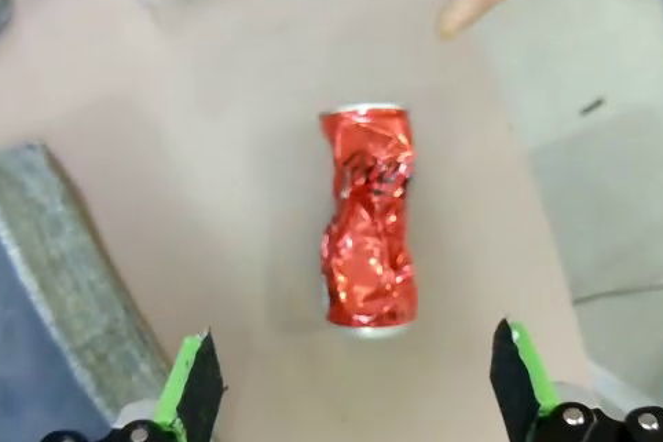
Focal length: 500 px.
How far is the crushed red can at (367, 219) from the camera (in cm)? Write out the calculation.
Physical size ~ 12.2 cm
Opposite edges: (365, 103), (370, 335)
Size in the image = sqrt((370 - 365)**2 + (335 - 103)**2) = 232 px
Depth = focal length * physical size / size in the image = 500 * 12.2 / 232 = 26.3 cm
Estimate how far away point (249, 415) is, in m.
0.316
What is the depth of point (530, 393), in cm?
10.4
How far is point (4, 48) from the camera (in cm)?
27.9
